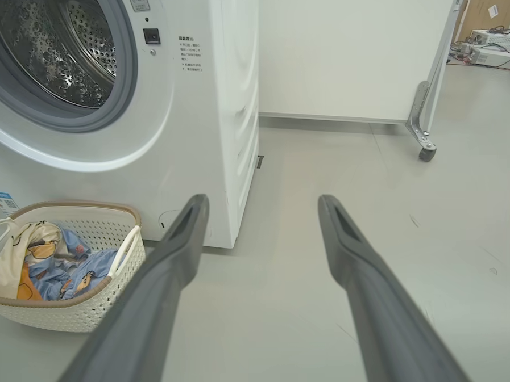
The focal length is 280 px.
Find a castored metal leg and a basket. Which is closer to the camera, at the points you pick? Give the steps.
Castored metal leg: pixel (427, 151), depth ≈ 91.1 cm
Basket: pixel (104, 223), depth ≈ 59.1 cm
Comparison: 59.1 < 91.1
Answer: basket
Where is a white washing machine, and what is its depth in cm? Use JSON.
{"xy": [154, 57], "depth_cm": 40.5}
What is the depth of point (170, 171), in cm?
50.3
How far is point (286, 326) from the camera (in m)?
0.51
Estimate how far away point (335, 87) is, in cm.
97.4
